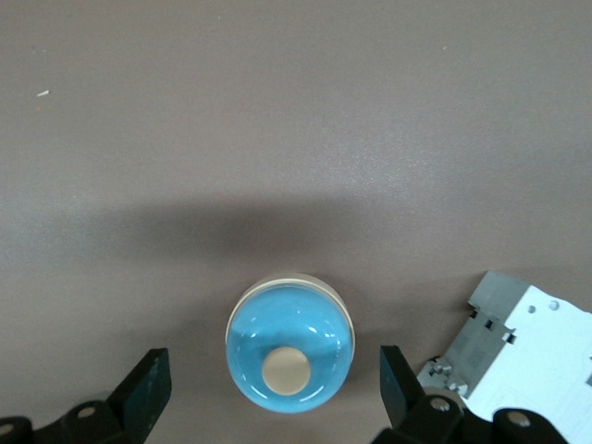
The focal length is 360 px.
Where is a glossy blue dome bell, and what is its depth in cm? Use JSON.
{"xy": [289, 359], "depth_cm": 14.5}
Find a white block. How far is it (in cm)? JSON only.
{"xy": [523, 338], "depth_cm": 14.8}
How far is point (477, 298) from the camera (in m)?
0.18
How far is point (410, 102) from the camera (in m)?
0.18
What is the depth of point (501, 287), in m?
0.16
